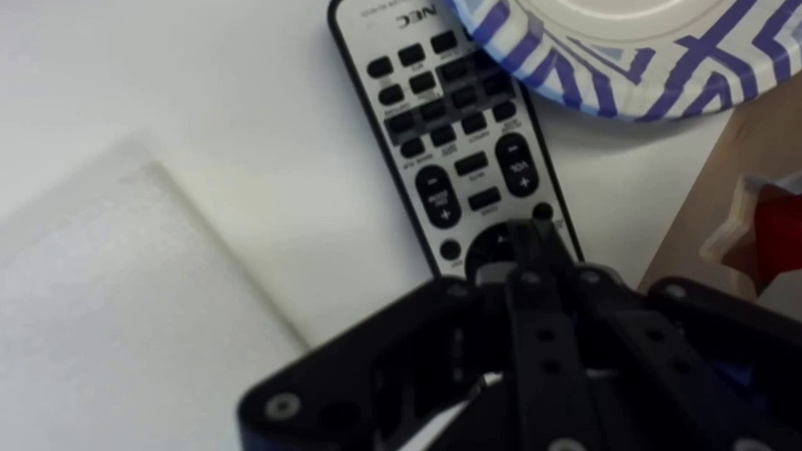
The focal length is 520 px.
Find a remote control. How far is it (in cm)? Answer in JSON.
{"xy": [446, 106], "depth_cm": 16.8}
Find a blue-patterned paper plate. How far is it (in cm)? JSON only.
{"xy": [649, 29], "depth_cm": 18.2}
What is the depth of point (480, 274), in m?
0.15
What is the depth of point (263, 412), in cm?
8.4
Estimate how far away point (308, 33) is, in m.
0.17
